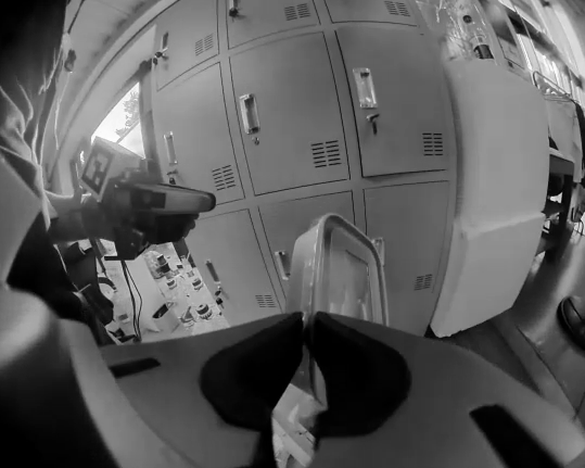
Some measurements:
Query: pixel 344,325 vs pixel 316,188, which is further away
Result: pixel 316,188
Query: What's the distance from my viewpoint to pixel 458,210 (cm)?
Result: 34.8
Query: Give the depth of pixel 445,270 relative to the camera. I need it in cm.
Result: 42.1
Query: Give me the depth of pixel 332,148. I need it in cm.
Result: 37.5
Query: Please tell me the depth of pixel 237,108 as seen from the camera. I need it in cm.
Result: 37.7
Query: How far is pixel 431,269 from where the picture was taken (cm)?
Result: 43.1
